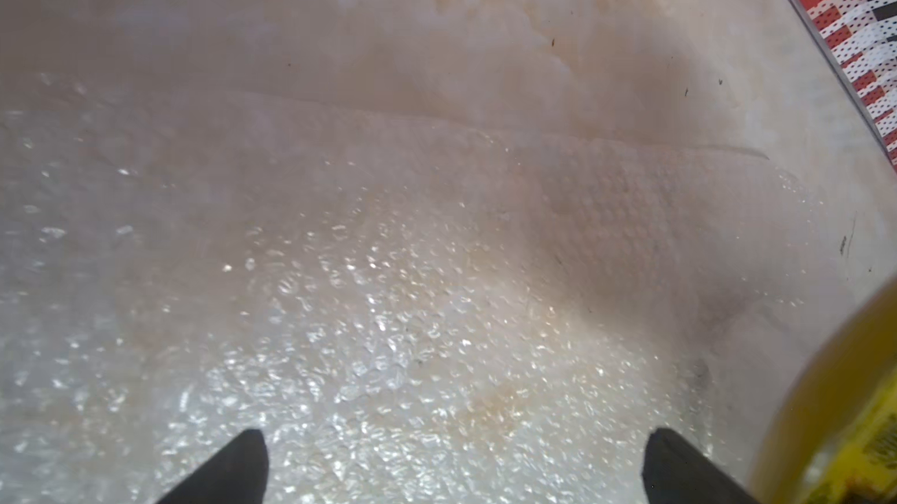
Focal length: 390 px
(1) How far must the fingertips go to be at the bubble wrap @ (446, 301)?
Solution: 0.101 metres
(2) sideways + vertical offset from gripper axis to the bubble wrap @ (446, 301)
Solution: 0.003 metres left / 0.029 metres down
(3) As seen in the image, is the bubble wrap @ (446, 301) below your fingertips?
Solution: no
